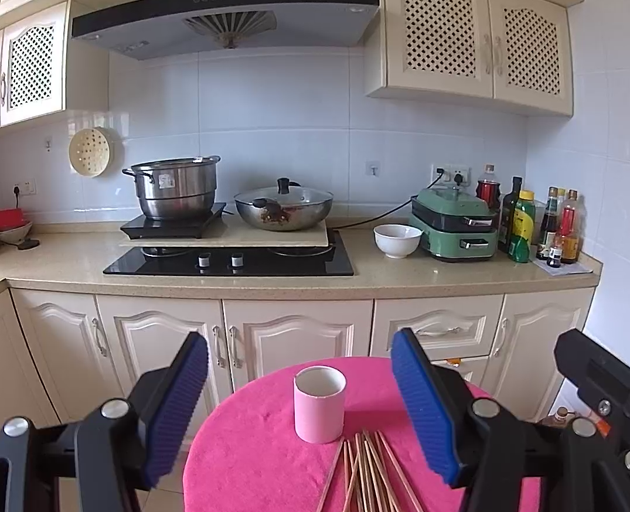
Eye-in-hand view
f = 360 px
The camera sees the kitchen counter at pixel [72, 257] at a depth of 108.4 centimetres.
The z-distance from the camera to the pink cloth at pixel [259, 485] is 43.9 centimetres.
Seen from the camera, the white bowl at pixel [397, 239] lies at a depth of 105.2 centimetres.
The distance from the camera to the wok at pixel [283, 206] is 99.7 centimetres.
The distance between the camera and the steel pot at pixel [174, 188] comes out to 100.6 centimetres.
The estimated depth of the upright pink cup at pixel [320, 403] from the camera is 49.5 centimetres.
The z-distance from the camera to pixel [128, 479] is 6.3 centimetres.
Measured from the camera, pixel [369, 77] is 114.3 centimetres away.
